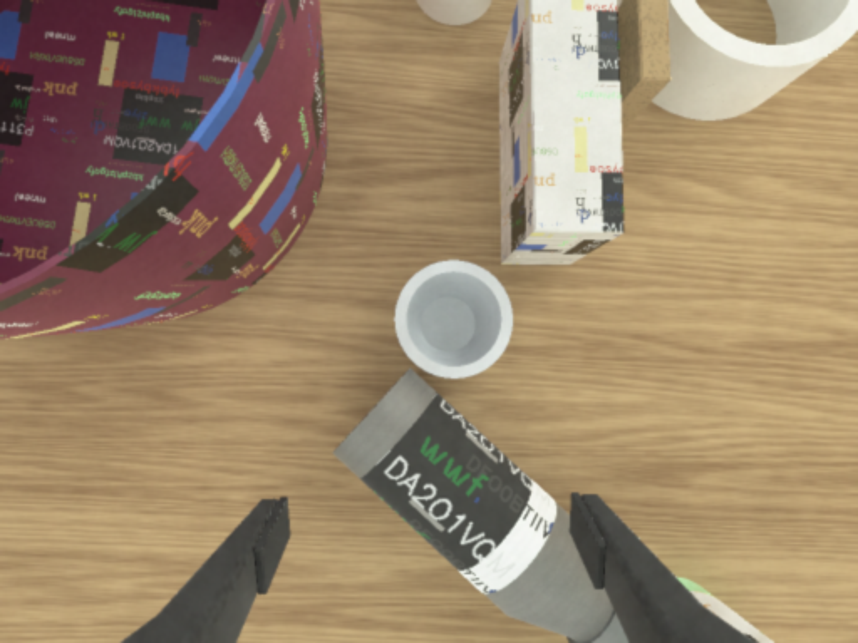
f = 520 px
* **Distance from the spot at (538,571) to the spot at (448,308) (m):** 0.114
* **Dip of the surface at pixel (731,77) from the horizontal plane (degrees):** 90
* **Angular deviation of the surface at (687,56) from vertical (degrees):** 0
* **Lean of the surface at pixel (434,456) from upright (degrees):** 76
